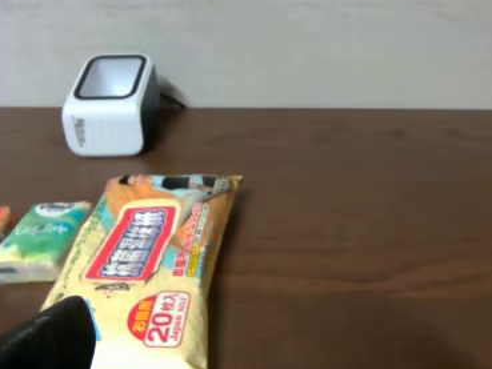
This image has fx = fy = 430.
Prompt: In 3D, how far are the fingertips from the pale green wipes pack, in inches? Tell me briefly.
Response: The distance from the fingertips to the pale green wipes pack is 11.8 inches.

